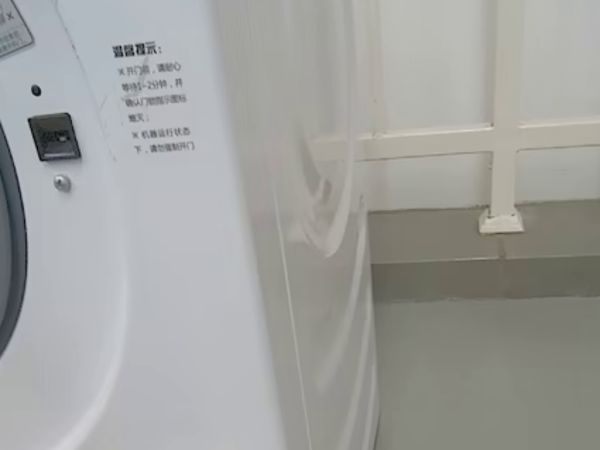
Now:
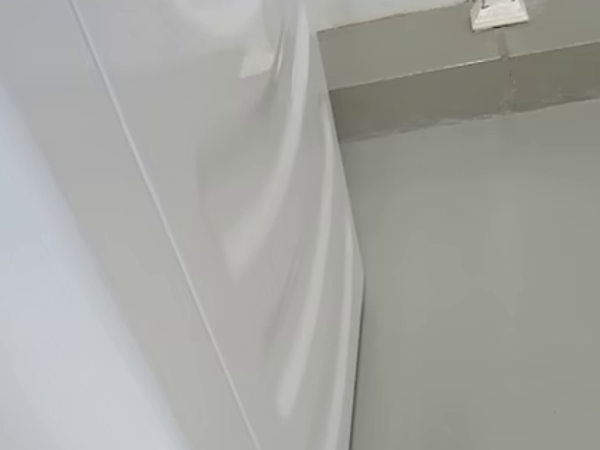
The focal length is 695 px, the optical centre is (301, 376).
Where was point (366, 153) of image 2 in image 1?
[390, 315]
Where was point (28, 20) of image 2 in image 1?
[269, 264]
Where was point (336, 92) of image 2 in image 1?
[375, 266]
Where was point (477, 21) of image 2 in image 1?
[483, 227]
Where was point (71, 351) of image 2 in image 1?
[244, 423]
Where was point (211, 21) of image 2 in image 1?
[323, 246]
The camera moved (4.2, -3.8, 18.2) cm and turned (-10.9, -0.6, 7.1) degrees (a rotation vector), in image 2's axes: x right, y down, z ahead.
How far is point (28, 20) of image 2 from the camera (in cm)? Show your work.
Match in image 1: (269, 264)
Lens distortion: small
With the camera's turn undone = (269, 264) rotated by (10.9, 0.6, -7.1) degrees = (252, 127)
Disparity in x = 252 - 28 = 224 px
Pixels from centre = 252 - 301 = -49 px
Depth = (focal length * move right - pixels from centre * move ahead) / disparity = (695 * 4.2 - (-49) * 18.2) / 224 = (2919 - (-891.8)) / 224 = 3810.8 / 224 = 17.0 cm
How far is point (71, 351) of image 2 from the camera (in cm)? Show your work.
Match in image 1: (244, 423)
Lens distortion: small
With the camera's turn undone = (244, 423) rotated by (10.9, 0.6, -7.1) degrees = (249, 297)
Disparity in x = 249 - 71 = 178 px
Pixels from centre = 249 - 301 = -52 px
Depth = (focal length * move right - pixels from centre * move ahead) / disparity = (695 * 4.2 - (-52) * 18.2) / 178 = (2919 - (-946.4)) / 178 = 3865.4 / 178 = 21.7 cm
